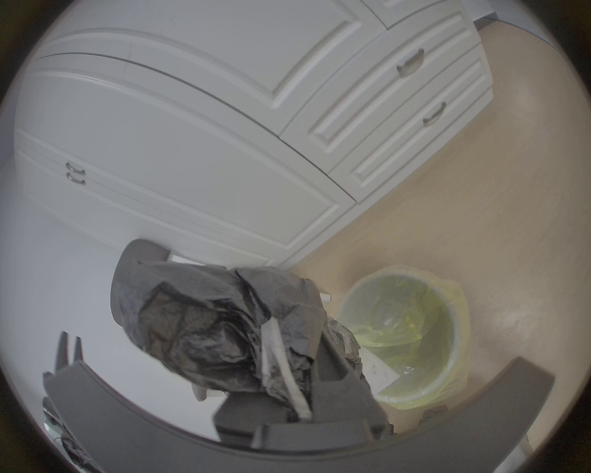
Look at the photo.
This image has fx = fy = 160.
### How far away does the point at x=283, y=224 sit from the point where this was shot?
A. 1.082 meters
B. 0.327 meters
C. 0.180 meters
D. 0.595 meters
D. 0.595 meters

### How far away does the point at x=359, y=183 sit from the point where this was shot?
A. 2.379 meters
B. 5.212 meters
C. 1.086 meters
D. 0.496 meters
D. 0.496 meters

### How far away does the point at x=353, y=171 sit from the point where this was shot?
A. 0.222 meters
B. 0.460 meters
B. 0.460 meters

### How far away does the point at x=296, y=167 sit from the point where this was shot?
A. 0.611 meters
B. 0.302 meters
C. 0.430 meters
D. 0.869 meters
C. 0.430 meters

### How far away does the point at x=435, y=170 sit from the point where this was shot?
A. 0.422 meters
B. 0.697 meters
A. 0.422 meters

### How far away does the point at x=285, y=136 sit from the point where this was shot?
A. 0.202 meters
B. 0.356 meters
B. 0.356 meters

